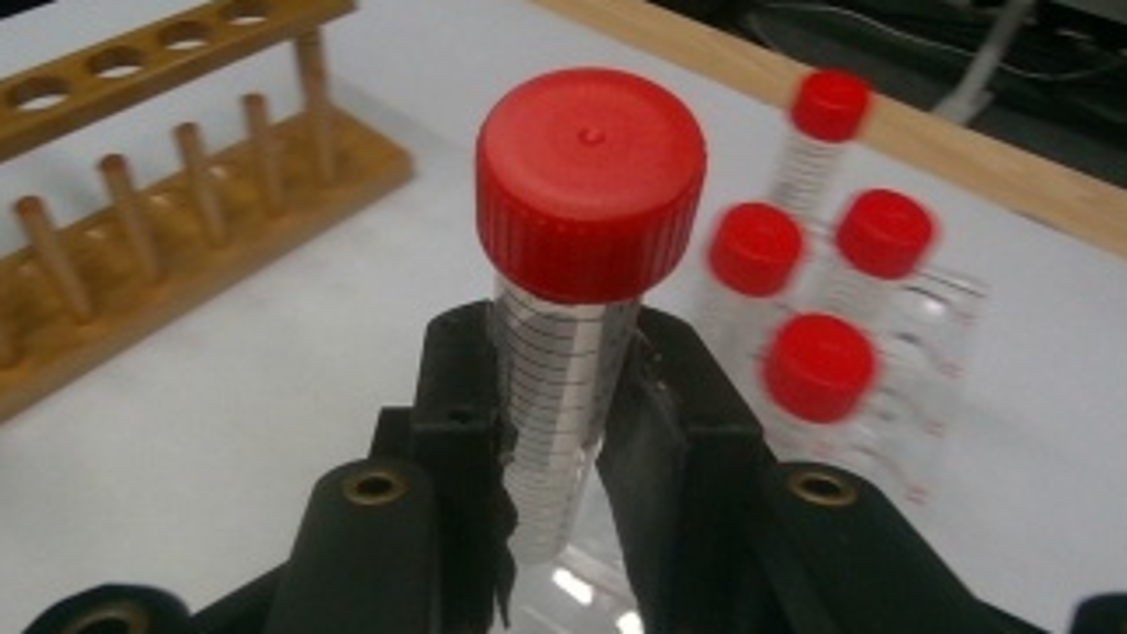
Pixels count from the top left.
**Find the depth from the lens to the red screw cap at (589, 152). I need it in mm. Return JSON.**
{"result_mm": 54}

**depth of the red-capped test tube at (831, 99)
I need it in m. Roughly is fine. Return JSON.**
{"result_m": 0.21}

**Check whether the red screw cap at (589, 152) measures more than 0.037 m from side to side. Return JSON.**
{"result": false}

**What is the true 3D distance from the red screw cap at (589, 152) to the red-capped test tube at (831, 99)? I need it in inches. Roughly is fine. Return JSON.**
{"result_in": 7}

